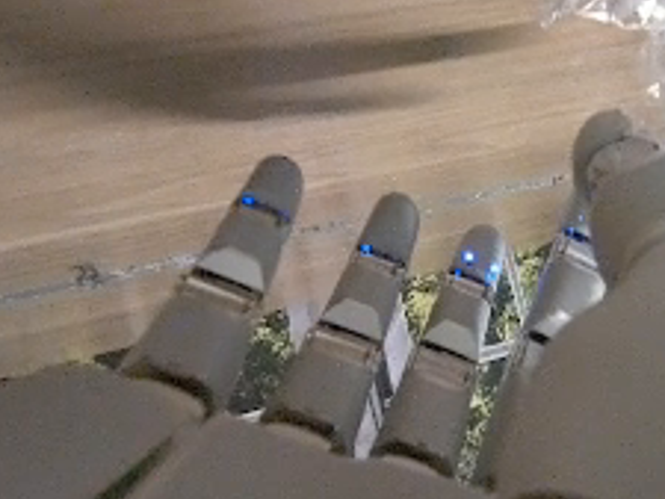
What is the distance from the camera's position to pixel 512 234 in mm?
541

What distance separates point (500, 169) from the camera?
1.056 ft

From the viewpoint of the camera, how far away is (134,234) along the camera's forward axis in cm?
29.8

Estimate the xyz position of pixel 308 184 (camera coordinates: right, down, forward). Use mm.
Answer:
(-7, -24, 280)

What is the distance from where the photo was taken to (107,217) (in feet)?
0.88

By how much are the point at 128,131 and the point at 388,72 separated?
2.81 inches

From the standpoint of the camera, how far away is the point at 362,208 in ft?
1.10

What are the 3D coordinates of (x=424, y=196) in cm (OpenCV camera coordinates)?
(4.8, -2.5, 33.8)

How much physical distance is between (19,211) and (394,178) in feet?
0.45

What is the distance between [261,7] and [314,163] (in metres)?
0.11

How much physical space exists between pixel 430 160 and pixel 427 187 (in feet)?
0.14

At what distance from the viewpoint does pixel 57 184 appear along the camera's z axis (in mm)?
228

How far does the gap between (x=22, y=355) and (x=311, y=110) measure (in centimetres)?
37.9

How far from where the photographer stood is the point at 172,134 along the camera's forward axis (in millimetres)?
207

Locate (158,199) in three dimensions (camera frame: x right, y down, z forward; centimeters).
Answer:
(-5.8, -1.5, 26.0)

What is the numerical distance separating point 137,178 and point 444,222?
0.23 m

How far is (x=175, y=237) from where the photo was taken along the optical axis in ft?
1.03

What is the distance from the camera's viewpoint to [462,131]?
25.3 cm
